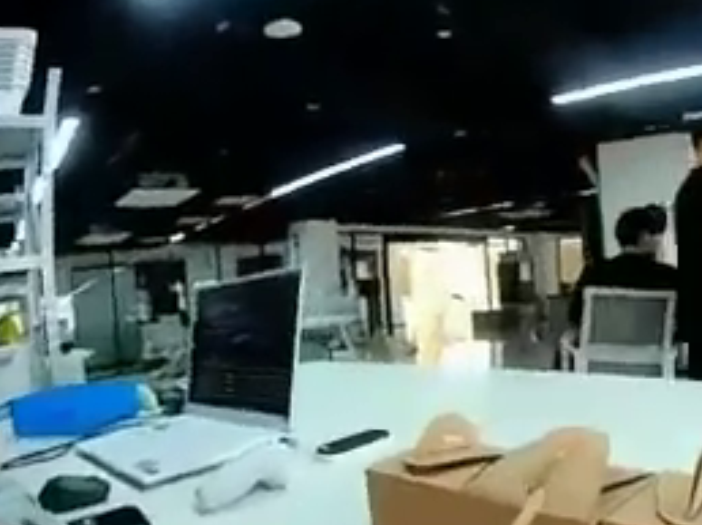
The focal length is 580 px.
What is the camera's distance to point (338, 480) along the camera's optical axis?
624 millimetres

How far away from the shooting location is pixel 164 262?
5672 mm

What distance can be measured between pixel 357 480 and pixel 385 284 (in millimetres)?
4606

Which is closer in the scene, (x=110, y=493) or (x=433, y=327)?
(x=110, y=493)

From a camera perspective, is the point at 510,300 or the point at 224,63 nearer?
the point at 224,63

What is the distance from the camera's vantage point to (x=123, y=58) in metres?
3.540

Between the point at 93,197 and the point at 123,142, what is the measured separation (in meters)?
1.134

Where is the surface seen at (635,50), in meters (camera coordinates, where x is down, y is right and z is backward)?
(-1.614, 1.907, -3.524)

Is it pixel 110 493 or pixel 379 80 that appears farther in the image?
pixel 379 80

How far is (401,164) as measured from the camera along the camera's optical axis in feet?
17.887

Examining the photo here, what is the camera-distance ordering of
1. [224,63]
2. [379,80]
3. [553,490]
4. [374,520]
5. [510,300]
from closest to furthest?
1. [553,490]
2. [374,520]
3. [224,63]
4. [379,80]
5. [510,300]

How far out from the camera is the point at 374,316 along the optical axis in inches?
204.64

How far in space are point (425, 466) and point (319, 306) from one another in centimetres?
492.6

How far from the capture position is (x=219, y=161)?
5.489 m

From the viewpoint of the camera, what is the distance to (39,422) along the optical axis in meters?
1.093

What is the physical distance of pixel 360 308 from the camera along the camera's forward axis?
17.018ft

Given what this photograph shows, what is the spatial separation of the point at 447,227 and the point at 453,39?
6.741ft

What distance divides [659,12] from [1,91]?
138.55 inches

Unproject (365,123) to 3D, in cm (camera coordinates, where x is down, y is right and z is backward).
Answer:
(-125.3, 10.9, -504.7)

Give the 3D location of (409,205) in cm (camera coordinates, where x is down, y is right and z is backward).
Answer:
(-54.8, 54.1, -540.4)

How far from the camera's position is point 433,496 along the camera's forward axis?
349 mm

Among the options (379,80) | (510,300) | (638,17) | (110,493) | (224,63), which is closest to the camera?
(110,493)

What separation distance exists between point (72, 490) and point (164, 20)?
3269 millimetres
